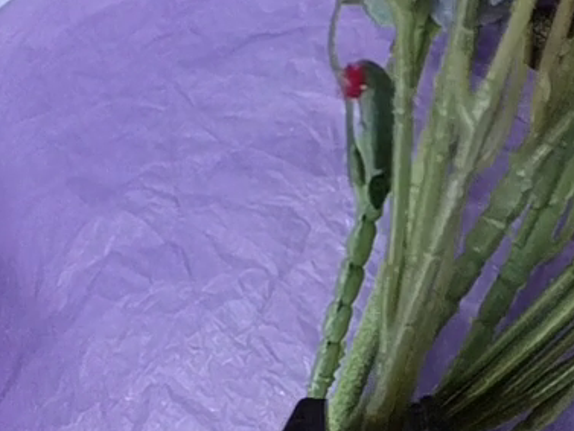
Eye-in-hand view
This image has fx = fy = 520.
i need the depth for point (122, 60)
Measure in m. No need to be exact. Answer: 0.19 m
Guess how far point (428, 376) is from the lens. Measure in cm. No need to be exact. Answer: 12 cm
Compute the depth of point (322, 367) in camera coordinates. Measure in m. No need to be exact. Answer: 0.12 m
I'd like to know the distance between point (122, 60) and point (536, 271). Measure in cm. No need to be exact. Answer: 16 cm
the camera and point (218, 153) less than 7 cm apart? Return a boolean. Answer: false
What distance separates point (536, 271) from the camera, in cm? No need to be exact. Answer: 11 cm
